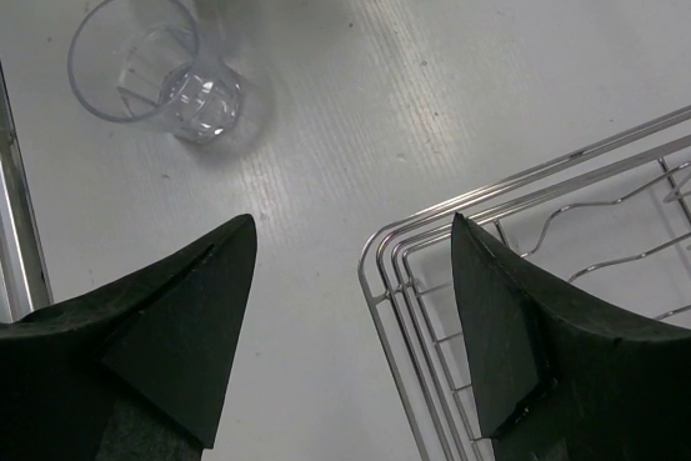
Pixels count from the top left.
1. Does dragging the rack at pixel (642, 216) leftward take it away from the middle of the image?
no
2. Would the rack at pixel (642, 216) appear on the left or right if this photo were shown unmirrored?
right
